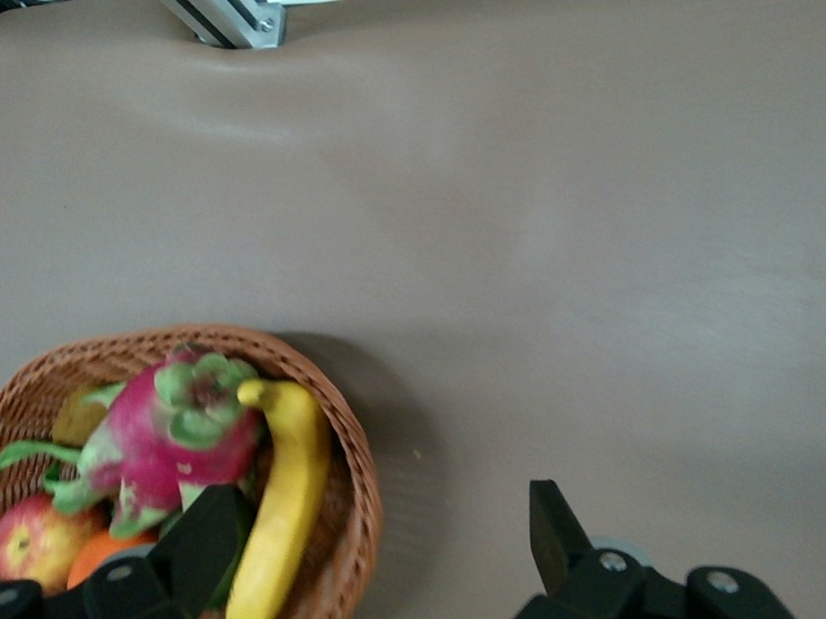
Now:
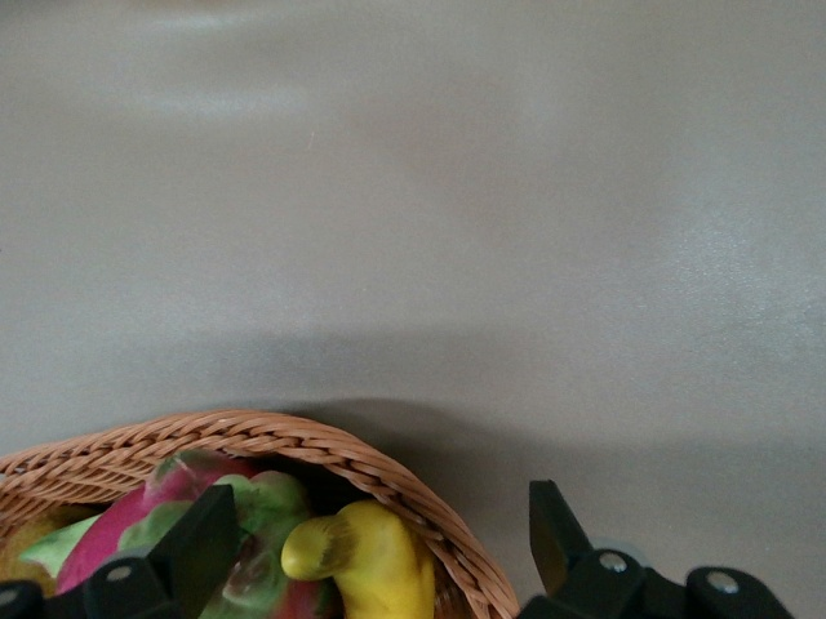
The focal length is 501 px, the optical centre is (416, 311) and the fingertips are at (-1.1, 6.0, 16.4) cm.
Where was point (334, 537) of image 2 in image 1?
[267, 389]
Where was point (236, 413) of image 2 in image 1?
[221, 326]
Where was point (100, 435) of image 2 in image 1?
[135, 332]
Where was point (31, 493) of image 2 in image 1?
[85, 367]
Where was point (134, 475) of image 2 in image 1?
[153, 360]
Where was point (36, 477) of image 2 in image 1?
[92, 356]
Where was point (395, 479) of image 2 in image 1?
[310, 371]
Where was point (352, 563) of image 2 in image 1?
[276, 406]
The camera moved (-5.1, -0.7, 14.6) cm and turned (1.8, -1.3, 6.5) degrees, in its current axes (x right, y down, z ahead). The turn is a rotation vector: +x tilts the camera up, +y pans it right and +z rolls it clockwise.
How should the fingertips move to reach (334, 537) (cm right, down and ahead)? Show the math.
Match in image 1: (267, 389)
Lens distortion: small
Without the rotation = (267, 389) rotated by (-1.8, 1.3, -6.5) degrees = (289, 420)
Disparity in y = 420 − 537 = -117 px
Pixels from centre = 420 − 311 = 109 px
Depth = (focal length × move down − pixels from centre × move ahead) / disparity = (501 × (-0.7) − 109 × 14.6) / (-117) = (-350.7 − 1591.4) / (-117) = -1942.1 / (-117) = 16.6 cm
Right of the camera = (x − centre x) × depth / focal length = (334 − 416) × 16.6 / 501 = -2.7 cm
Down from the camera = (y − centre y) × depth / focal length = (537 − 311) × 16.6 / 501 = 7.5 cm
From the fingertips = (right, down, depth) − fingertips = (-2.7, 7.5, 16.6) − (-1.1, 6.0, 16.4) = (-1.6, 1.5, 0.2) cm
Is that point where the fingertips would close? maybe
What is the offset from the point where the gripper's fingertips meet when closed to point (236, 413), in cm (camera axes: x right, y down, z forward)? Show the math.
Match in image 1: (221, 326)
Lens distortion: small
Without the rotation = (221, 326) rotated by (-1.8, 1.3, -6.5) degrees = (237, 363)
Disparity in y = 363 − 413 = -50 px
Pixels from centre = 363 − 311 = 52 px
Depth = (focal length × move down − pixels from centre × move ahead) / disparity = (501 × (-0.7) − 52 × 14.6) / (-50) = (-350.7 − 759.2) / (-50) = -1109.9 / (-50) = 22.2 cm
Right of the camera = (x − centre x) × depth / focal length = (236 − 416) × 22.2 / 501 = -8.0 cm
Down from the camera = (y − centre y) × depth / focal length = (413 − 311) × 22.2 / 501 = 4.5 cm
From the fingertips = (right, down, depth) − fingertips = (-8.0, 4.5, 22.2) − (-1.1, 6.0, 16.4) = (-6.9, -1.5, 5.8) cm
Is that point where the fingertips would close? no
